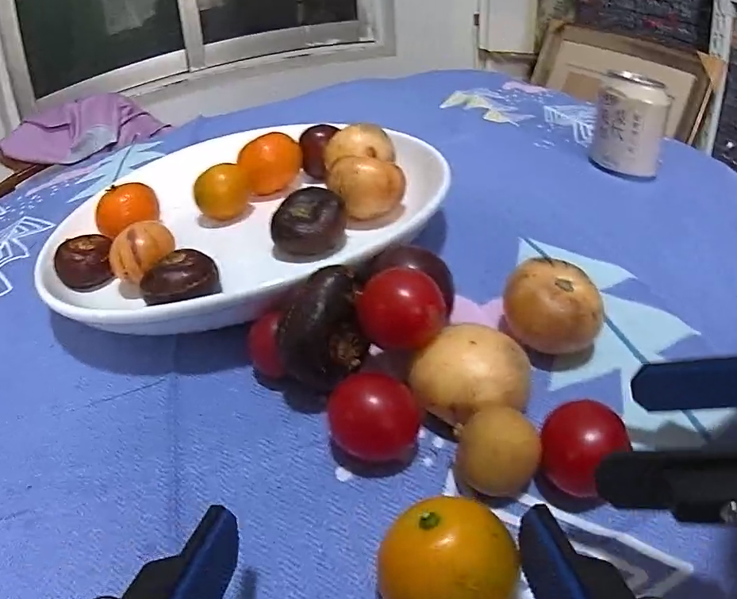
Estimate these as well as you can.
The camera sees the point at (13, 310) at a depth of 27.2 cm.
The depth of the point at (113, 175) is 45.1 cm.
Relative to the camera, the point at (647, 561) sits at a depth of 11.9 cm.
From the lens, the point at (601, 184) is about 36.2 cm away.
